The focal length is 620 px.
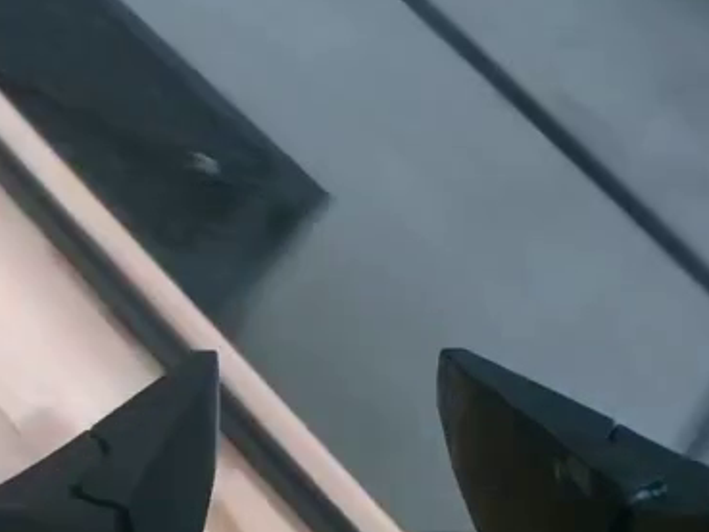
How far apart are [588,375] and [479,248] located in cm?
40.7

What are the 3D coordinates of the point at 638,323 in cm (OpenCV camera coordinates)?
(73.2, 15.1, 173.8)

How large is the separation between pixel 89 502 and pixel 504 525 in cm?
5.5

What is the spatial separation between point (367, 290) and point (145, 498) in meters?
1.428

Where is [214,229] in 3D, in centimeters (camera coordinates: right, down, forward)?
(-17.4, -4.5, 75.2)

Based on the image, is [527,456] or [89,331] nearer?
[527,456]

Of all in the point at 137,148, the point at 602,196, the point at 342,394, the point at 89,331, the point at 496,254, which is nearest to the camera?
the point at 89,331

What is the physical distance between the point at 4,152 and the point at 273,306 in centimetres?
99.7

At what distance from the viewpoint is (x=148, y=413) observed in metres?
0.076

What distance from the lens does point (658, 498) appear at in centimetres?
6.1

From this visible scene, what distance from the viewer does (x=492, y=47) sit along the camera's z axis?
6.296ft

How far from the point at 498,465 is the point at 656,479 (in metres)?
0.024

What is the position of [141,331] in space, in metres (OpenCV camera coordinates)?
(-0.147, 0.045, 0.413)

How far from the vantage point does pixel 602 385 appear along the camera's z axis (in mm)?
1629

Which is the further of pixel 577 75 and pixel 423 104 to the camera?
pixel 577 75

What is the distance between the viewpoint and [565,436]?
0.074 m

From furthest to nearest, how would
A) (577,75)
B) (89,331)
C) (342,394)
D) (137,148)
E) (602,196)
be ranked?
1. (577,75)
2. (602,196)
3. (342,394)
4. (137,148)
5. (89,331)

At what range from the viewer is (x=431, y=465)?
4.583 feet

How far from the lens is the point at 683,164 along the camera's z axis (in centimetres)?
201.9

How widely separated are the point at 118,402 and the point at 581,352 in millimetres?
1438

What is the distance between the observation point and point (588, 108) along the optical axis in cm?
196.5

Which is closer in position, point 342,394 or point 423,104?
point 342,394

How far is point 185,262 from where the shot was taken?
72.2 centimetres
